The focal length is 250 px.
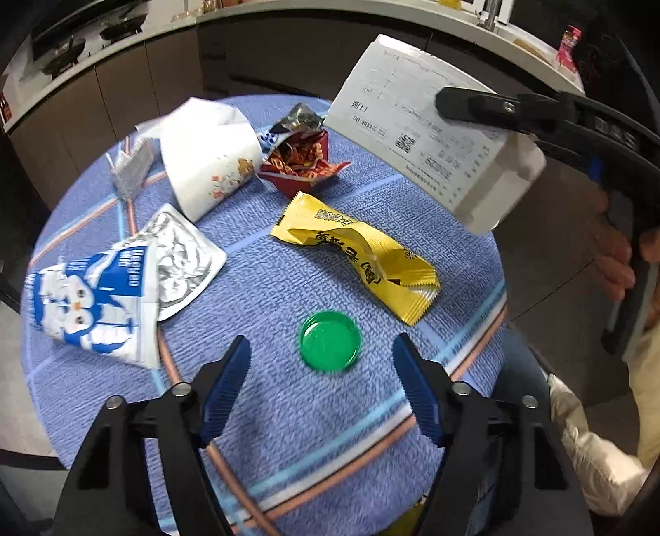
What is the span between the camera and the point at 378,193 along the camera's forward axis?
229mm

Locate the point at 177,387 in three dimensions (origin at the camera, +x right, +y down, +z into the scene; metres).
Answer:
(-0.050, 0.037, 0.070)

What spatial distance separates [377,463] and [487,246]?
0.693 ft

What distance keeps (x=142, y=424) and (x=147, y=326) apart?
101 mm

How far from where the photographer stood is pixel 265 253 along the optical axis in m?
0.183

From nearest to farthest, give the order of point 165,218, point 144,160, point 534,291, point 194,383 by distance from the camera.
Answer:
point 194,383 → point 165,218 → point 144,160 → point 534,291

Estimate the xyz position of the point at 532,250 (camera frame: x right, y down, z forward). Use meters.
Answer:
(0.599, -0.078, 0.543)

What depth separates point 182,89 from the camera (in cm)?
105.9

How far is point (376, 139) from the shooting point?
13.7 cm

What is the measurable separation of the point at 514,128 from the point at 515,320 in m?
0.927

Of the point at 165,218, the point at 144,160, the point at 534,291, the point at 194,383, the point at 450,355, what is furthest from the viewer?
the point at 534,291

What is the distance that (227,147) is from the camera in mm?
178

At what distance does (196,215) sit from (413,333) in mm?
189

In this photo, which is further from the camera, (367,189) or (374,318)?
(367,189)

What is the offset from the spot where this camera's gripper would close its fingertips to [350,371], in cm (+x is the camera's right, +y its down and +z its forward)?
(1.6, 2.2, 1.4)

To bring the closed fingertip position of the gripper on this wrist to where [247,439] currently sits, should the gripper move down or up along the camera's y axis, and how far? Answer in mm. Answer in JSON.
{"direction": "down", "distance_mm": 58}

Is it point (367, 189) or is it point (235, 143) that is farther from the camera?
point (367, 189)

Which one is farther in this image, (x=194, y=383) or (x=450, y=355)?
(x=450, y=355)

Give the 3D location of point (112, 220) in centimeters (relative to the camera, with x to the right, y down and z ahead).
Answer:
(-22.0, -5.9, 19.0)

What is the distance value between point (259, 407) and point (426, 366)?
97 millimetres

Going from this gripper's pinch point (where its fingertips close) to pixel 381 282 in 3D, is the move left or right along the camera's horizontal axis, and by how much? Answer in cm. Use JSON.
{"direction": "right", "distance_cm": 3.7}

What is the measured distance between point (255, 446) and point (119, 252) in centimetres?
15.7

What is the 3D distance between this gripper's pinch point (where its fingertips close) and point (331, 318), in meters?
0.030

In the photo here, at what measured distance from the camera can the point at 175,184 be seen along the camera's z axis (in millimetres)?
164

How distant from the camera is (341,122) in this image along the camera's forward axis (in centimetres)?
14.0

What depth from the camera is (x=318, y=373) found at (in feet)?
0.469

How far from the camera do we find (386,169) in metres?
0.250
